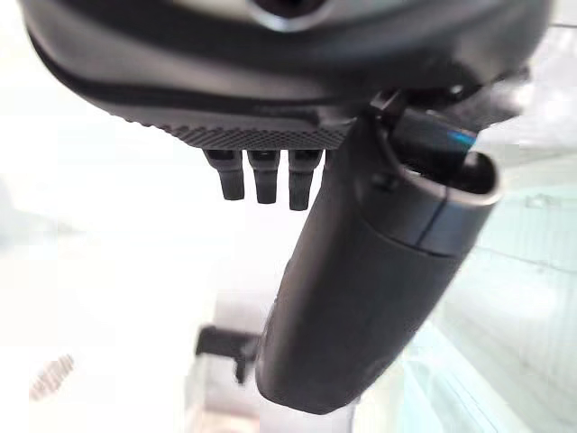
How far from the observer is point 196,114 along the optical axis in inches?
2.44

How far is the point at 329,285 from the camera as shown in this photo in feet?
0.201

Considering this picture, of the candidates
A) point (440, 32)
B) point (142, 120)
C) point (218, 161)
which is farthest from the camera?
point (218, 161)

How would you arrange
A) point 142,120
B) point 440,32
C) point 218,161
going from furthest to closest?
point 218,161, point 142,120, point 440,32

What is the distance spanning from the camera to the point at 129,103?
6.0 centimetres

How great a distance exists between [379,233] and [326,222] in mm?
12

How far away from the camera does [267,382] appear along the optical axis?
3.63 inches

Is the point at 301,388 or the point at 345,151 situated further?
the point at 301,388

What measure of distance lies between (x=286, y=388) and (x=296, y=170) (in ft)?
0.332

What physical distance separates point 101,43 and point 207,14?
0.023m

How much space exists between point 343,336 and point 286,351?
0.021 metres

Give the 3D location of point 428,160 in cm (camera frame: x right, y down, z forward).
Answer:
(2.7, -1.3, 5.2)

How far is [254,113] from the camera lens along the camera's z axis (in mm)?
60

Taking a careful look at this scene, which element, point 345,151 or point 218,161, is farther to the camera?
point 218,161

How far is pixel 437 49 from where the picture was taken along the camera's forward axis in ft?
0.136

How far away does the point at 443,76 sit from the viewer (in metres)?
0.045

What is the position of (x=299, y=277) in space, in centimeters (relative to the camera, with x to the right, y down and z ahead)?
(0.3, 1.3, 7.0)

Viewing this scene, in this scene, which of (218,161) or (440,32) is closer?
(440,32)

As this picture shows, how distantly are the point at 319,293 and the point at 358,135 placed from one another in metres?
0.036

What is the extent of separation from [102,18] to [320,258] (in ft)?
0.193

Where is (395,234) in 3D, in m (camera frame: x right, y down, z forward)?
(0.019, 0.001, 0.050)

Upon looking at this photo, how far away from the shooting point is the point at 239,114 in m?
0.061

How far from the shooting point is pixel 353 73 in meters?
0.048
